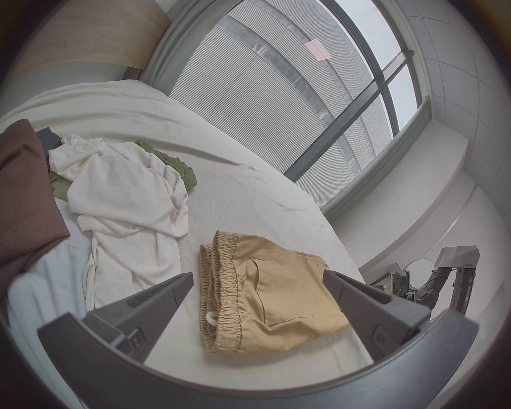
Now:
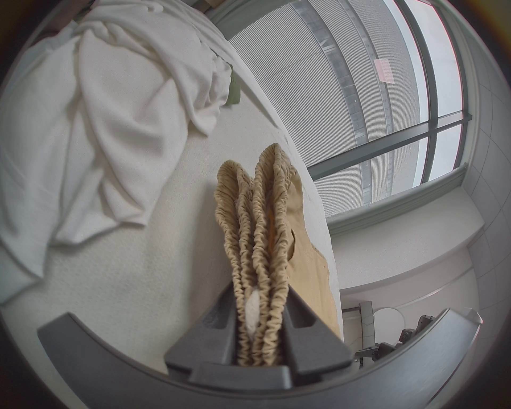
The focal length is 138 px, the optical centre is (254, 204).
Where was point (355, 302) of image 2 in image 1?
[383, 269]
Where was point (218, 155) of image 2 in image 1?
[198, 238]
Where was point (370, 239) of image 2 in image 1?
[370, 208]
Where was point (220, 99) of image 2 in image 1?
[183, 200]
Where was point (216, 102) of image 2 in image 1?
[182, 206]
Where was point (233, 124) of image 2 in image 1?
[199, 204]
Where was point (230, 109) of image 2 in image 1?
[193, 192]
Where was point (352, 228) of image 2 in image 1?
[350, 206]
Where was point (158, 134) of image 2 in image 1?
[169, 264]
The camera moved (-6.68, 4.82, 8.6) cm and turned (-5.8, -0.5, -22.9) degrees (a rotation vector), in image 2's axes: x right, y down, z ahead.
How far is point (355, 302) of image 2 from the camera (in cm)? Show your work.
Match in image 1: (383, 269)
Lens distortion: too large to triangulate
Depth by eye ~ 151.0 cm
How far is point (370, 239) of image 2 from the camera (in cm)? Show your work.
Match in image 1: (370, 208)
Lens distortion: too large to triangulate
Depth by eye ~ 148.3 cm
